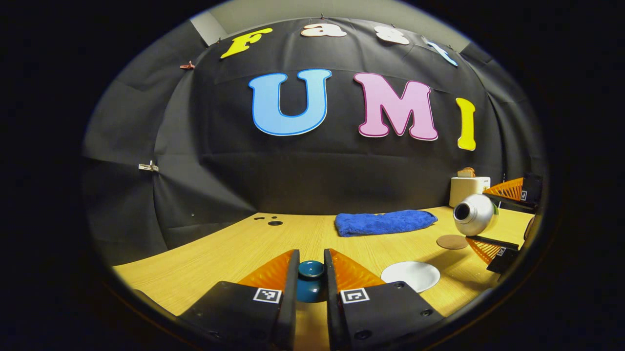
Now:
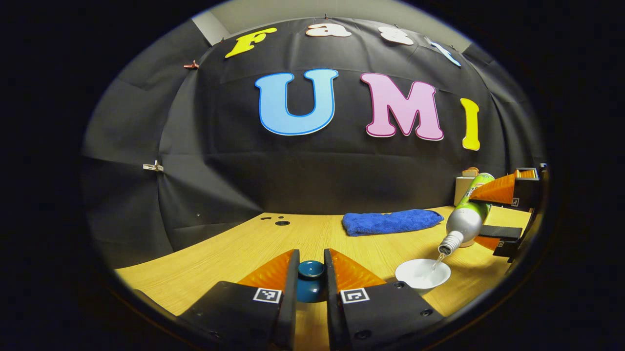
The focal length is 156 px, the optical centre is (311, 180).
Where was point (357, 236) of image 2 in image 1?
[349, 236]
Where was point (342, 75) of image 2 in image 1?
[335, 75]
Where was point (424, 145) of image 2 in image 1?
[418, 145]
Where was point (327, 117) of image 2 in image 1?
[320, 117]
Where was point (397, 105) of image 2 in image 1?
[391, 104]
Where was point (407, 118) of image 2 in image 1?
[401, 118]
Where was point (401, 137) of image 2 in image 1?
[394, 137]
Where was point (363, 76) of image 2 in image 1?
[357, 76]
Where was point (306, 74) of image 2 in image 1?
[300, 74]
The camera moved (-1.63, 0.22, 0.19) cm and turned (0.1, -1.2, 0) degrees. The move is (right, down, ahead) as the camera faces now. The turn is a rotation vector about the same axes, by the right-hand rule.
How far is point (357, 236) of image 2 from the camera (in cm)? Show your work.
Same point in image 1: (349, 236)
Lens distortion: too large to triangulate
Depth ≈ 42.6 cm
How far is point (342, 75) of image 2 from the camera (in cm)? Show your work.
Same point in image 1: (335, 75)
Lens distortion: too large to triangulate
Depth ≈ 49.6 cm
